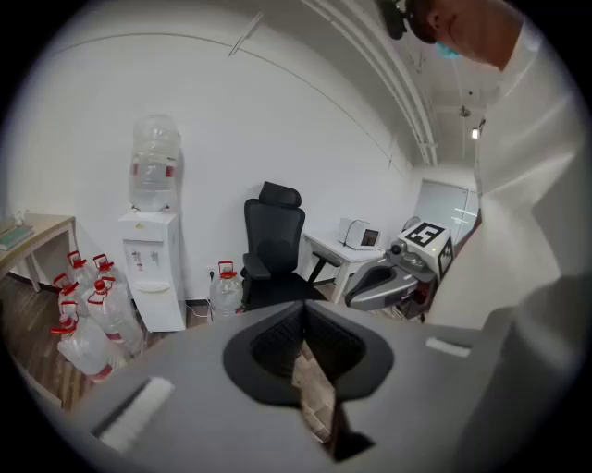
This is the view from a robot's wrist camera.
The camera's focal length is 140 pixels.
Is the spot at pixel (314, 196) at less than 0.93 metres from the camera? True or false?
False
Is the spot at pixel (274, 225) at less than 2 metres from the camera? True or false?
True
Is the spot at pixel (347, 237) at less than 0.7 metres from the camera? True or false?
False
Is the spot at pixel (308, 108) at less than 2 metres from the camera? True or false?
True
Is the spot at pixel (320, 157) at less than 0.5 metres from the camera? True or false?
False
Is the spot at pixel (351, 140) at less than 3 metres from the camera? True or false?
True
